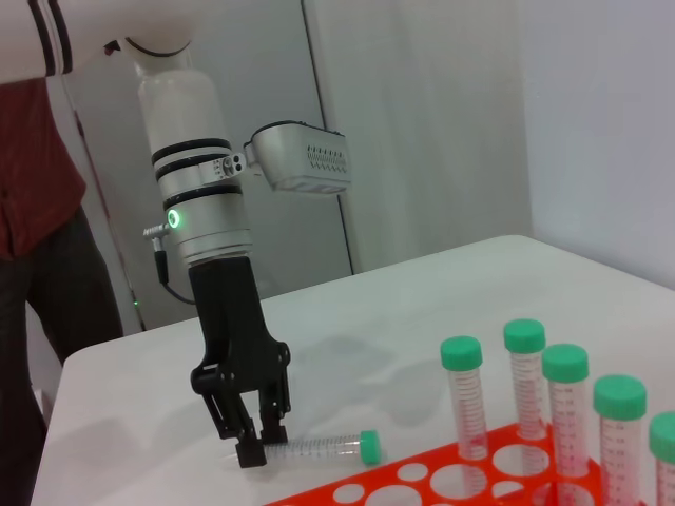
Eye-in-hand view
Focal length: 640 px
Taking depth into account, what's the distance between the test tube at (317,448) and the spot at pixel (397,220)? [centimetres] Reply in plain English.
Measured in 3D, the distance from the test tube at (317,448) to the spot at pixel (397,220) is 163.8 cm.
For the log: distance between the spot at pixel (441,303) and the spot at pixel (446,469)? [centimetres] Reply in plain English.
The Euclidean distance from the spot at pixel (441,303) to the spot at pixel (446,469) measures 37.9 cm.
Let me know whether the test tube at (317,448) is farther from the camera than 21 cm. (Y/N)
Y
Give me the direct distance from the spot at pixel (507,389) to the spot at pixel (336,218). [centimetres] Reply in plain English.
The direct distance between the spot at pixel (507,389) and the spot at pixel (336,218) works out to 218.7 cm.
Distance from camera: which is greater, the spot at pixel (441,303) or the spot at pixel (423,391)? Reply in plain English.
Measured from the camera, the farther of the spot at pixel (441,303) and the spot at pixel (423,391) is the spot at pixel (441,303).
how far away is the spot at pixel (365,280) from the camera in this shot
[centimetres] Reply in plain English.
Measured from the camera, the spot at pixel (365,280) is 83.4 cm away.
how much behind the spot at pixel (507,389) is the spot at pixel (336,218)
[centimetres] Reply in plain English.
Subtracting the depth of the spot at pixel (507,389) from that of the spot at pixel (336,218) gives 216.4 cm.
